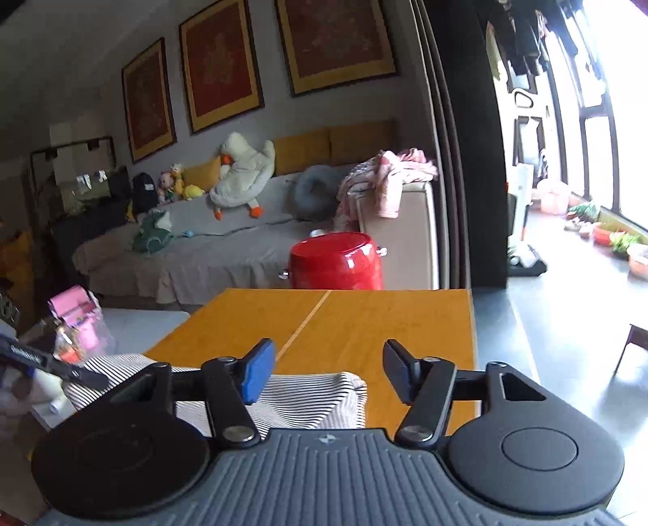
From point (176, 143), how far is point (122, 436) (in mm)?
2675

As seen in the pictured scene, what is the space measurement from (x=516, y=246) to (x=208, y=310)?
175.5 cm

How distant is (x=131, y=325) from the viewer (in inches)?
35.05

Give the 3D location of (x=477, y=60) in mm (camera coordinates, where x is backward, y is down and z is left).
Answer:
(-1003, -989, -695)

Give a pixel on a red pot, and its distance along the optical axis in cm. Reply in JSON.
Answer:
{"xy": [336, 260], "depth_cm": 74.4}

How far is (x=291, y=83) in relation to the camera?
1.671 metres

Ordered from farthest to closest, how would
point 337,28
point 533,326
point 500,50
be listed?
point 500,50
point 337,28
point 533,326

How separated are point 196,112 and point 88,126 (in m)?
1.491

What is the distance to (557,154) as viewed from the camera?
9.143 feet

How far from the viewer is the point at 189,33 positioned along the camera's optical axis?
1.681 m

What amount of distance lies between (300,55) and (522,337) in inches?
79.87

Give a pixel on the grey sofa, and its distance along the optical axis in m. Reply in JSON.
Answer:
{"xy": [227, 242], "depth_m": 1.538}

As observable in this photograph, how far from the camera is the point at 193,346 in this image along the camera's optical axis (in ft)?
1.581

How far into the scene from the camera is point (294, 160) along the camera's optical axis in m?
1.774

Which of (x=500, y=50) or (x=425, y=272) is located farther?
(x=500, y=50)

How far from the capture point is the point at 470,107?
1101mm

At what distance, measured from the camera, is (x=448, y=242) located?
3.667 ft

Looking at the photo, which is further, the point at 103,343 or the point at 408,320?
the point at 103,343

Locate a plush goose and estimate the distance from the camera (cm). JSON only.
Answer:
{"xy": [241, 174], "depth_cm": 181.5}

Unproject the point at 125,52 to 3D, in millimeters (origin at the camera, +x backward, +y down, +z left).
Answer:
(-1872, -2214, 2005)

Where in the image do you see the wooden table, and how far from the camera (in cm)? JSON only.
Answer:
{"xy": [365, 320], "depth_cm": 47.9}
